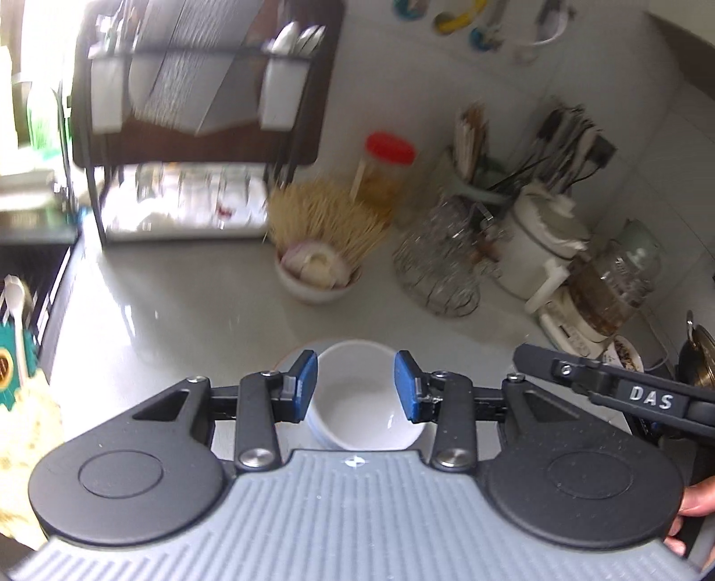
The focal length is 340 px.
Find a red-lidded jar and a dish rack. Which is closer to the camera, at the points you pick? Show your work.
Red-lidded jar: at (384, 170), depth: about 55.6 cm
Dish rack: at (192, 121), depth: about 34.8 cm
Compare the depths: 34.8 < 55.6
Closer: dish rack
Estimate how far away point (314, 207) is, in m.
0.431
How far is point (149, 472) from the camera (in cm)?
4.8
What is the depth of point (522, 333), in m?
0.571
